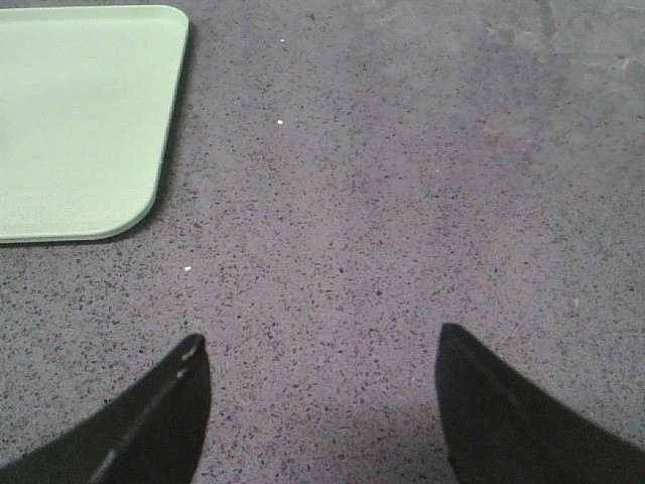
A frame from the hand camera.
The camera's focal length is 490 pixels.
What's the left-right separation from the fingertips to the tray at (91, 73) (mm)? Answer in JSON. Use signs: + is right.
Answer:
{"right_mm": -197}
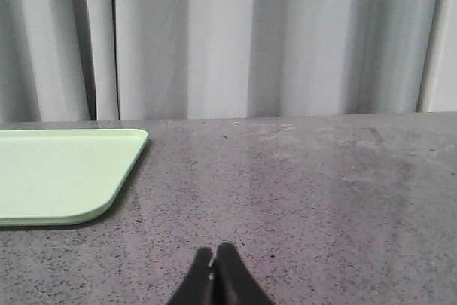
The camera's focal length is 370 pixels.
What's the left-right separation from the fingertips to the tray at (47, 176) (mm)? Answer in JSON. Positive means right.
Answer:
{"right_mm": -193}
